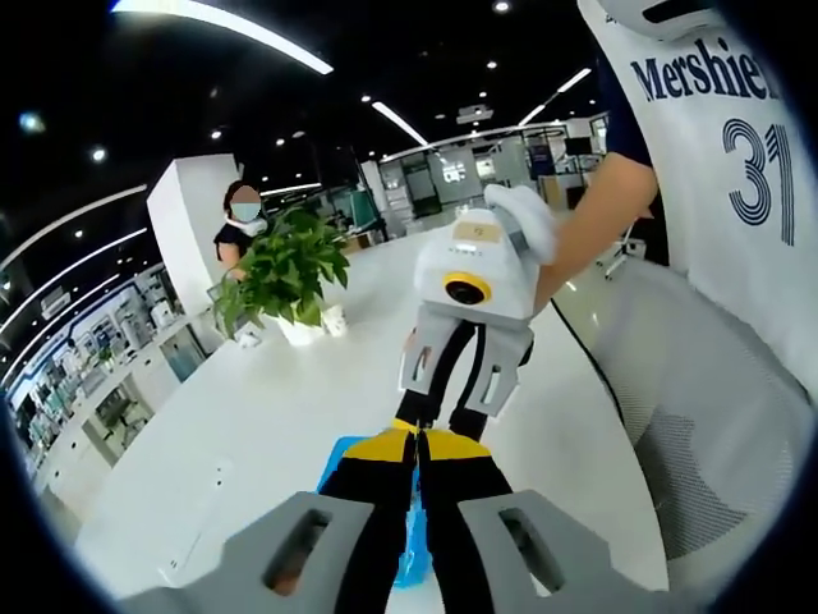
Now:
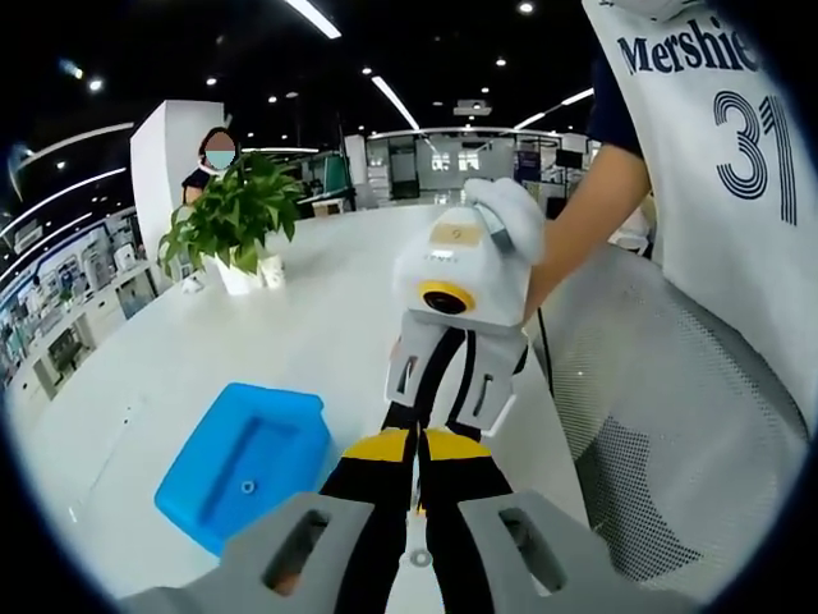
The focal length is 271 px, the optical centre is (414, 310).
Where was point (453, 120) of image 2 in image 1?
[458, 130]
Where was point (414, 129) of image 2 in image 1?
[423, 145]
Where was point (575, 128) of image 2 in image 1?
[577, 113]
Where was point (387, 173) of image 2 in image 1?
[406, 193]
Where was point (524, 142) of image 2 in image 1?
[531, 137]
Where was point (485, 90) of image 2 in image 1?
[482, 94]
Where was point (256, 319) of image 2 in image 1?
[331, 368]
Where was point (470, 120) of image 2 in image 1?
[475, 126]
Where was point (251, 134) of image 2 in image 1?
[265, 178]
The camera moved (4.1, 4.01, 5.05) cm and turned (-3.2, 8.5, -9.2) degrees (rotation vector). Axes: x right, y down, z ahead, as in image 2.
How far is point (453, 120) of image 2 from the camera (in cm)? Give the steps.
Match in image 1: (458, 130)
Lens distortion: too large to triangulate
Depth ~ 473.1 cm
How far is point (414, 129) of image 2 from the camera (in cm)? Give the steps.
Match in image 1: (423, 145)
Lens distortion: too large to triangulate
Depth ~ 488.5 cm
